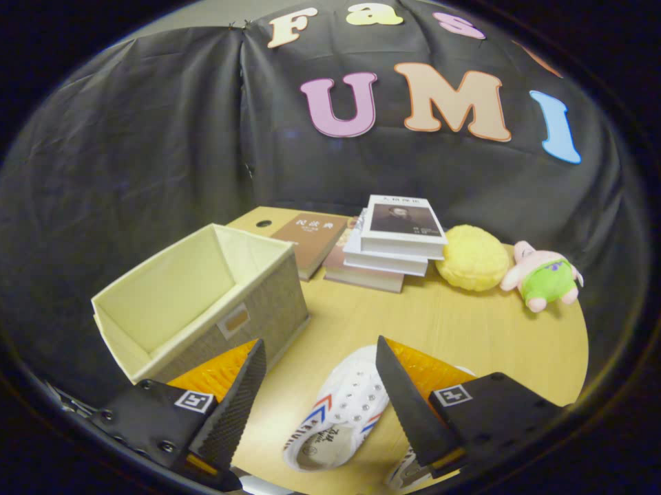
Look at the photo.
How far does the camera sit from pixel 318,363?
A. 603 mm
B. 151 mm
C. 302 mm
C
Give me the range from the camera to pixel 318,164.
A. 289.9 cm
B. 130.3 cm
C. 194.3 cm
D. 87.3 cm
D
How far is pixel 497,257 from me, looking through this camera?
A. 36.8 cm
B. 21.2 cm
A
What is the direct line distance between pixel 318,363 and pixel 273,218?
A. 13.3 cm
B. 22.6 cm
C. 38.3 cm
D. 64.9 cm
D
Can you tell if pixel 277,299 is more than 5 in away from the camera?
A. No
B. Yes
B
